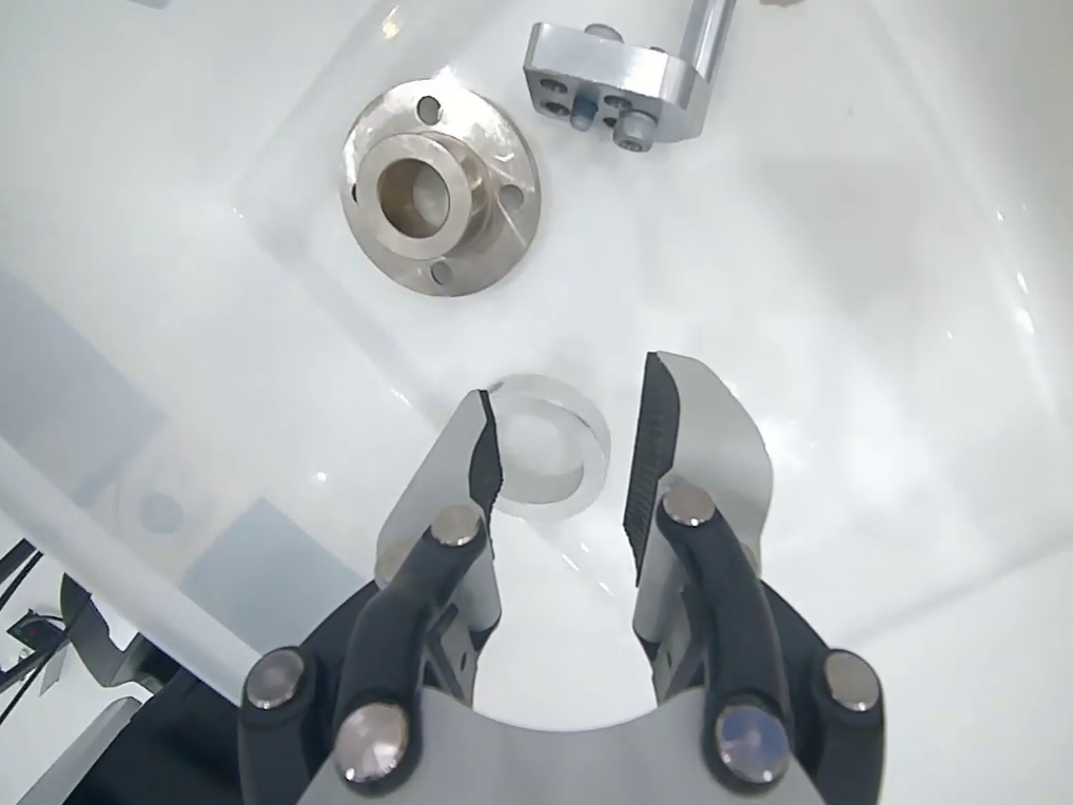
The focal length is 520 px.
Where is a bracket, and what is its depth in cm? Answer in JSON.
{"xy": [613, 85], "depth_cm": 11.0}
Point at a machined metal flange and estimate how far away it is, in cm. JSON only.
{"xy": [441, 199], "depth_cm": 14.0}
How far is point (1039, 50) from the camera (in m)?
0.119
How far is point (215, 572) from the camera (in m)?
0.224
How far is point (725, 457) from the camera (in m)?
0.094
